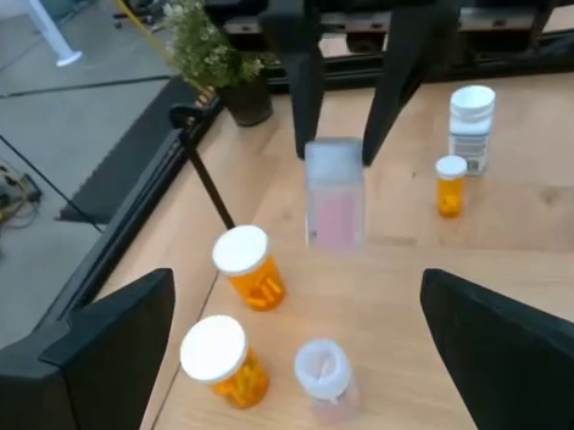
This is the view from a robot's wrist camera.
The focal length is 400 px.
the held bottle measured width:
0.029 m
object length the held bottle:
0.060 m
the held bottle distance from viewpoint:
0.212 m
